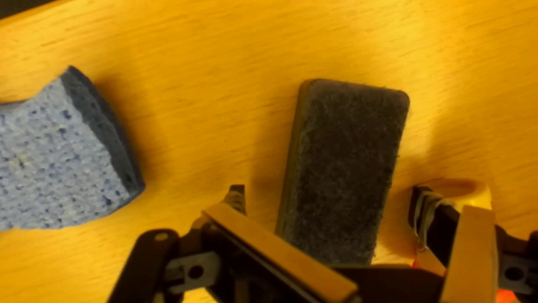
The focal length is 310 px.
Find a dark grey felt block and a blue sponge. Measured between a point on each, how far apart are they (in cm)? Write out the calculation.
Dark grey felt block: at (349, 160), depth ≈ 14.7 cm
Blue sponge: at (54, 164), depth ≈ 14.3 cm
Difference across the image ≈ 13.7 cm
Depth difference = 14.7 - 14.3 = 0.4 cm
Total distance = √(difference across the image² + depth difference²) = √(13.7² + 0.4²) = 13.7 cm
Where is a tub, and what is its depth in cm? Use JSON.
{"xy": [479, 194], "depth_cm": 16.0}
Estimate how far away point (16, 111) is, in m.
0.132
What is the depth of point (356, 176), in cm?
15.0
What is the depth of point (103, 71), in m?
0.155
